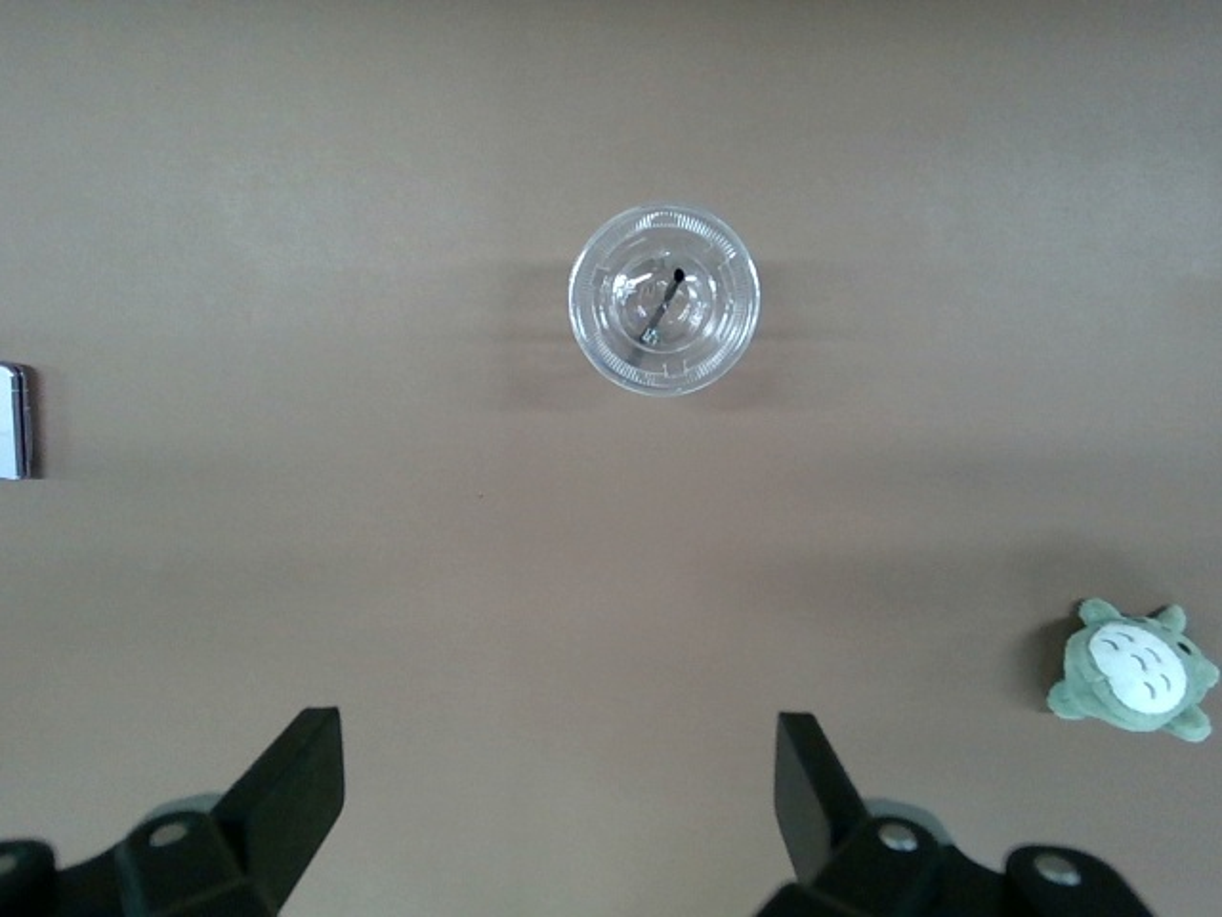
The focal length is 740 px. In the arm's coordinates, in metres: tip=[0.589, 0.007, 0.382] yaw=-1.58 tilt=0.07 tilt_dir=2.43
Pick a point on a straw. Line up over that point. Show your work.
Straw: pixel (667, 308)
Spot straight below the gripper: (619, 454)
Gap right in the image ~ 0.030 m
Gap up in the image ~ 0.099 m
Image right, in the arm's axes = (cos(yaw), sin(yaw)) = (cos(-1.58), sin(-1.58)) = (-0.009, -1.000)
Image up, in the arm's axes = (-sin(yaw), cos(yaw)) = (1.000, -0.009)
Move = gap right * image right + gap up * image up = 0.030 * (-0.009, -1.000) + 0.099 * (1.000, -0.009) = (0.099, -0.031) m
New position = tip + move = (0.589, 0.007) + (0.099, -0.031) = (0.688, -0.024) m
Length of the move = sqrt(0.099**2 + (-0.031)**2) = 0.104 m
Lined up before the move (within 0.02 m)? 0.104 >= 0.02, so no
